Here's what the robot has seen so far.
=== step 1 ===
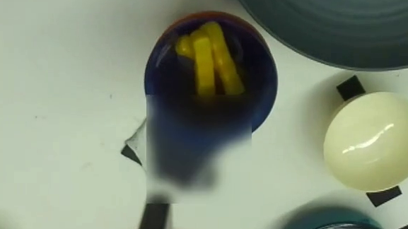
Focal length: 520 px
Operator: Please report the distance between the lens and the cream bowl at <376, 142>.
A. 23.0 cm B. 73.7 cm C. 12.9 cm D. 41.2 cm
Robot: D
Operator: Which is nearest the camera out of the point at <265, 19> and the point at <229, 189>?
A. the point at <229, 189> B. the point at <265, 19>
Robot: B
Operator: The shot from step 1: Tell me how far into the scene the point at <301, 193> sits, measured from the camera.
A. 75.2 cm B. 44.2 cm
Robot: B
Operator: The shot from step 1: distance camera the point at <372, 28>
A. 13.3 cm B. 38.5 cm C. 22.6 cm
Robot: B
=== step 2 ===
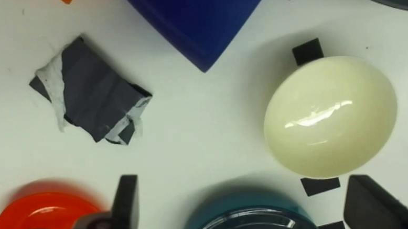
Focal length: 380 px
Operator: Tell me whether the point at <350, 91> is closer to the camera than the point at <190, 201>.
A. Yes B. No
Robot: A
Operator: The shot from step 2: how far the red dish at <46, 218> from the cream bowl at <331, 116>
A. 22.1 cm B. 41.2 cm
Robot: A
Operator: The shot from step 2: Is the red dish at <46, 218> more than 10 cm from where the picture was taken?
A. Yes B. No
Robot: A
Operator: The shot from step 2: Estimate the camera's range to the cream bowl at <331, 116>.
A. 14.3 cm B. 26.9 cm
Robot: B
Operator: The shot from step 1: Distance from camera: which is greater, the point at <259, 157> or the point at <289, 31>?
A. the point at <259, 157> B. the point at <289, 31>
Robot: A
